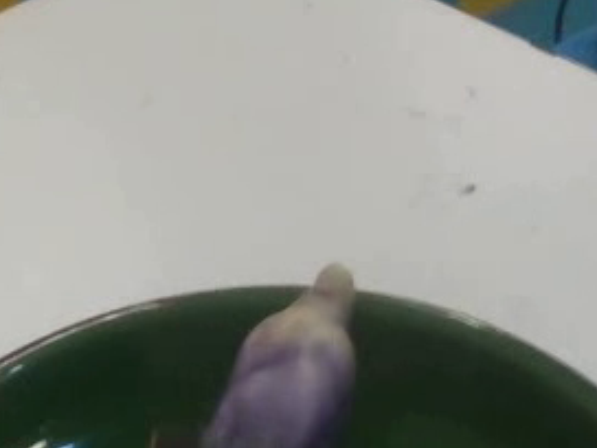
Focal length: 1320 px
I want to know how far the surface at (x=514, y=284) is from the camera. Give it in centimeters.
That's 41.9 centimeters.
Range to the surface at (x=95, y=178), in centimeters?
Its depth is about 47.4 centimeters.
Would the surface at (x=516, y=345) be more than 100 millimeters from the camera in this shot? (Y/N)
Y
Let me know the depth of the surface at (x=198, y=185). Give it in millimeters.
The surface at (x=198, y=185) sits about 467 millimeters away.
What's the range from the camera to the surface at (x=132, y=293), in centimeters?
It's 42.5 centimeters away.
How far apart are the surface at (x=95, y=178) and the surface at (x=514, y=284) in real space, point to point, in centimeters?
Looks like 15.5 centimeters.
